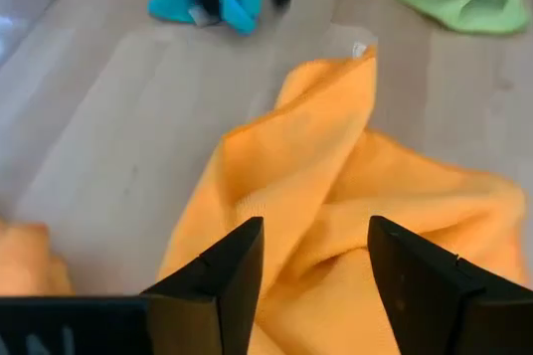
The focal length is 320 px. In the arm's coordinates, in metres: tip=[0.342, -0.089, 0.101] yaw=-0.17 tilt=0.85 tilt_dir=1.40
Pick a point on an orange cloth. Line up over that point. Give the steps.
Orange cloth: pixel (303, 170)
Where the gripper would land: (302, 287)
Offset right in the image ≈ 0.002 m
Offset up in the image ≈ 0.074 m
Image right, in the arm's axes = (cos(yaw), sin(yaw)) = (cos(-0.17), sin(-0.17)) = (0.986, -0.169)
Image up, in the arm's axes = (-sin(yaw), cos(yaw)) = (0.169, 0.986)
Move = offset right × image right + offset up × image up = 0.002 × (0.986, -0.169) + 0.074 × (0.169, 0.986) = (0.014, 0.073) m
New position = tip + move = (0.342, -0.089) + (0.014, 0.073) = (0.356, -0.016) m
Length of the move = √(0.014² + 0.073²) = 0.074 m
Lined up before the move (within 0.02 m)? 0.074 ≥ 0.02, so no
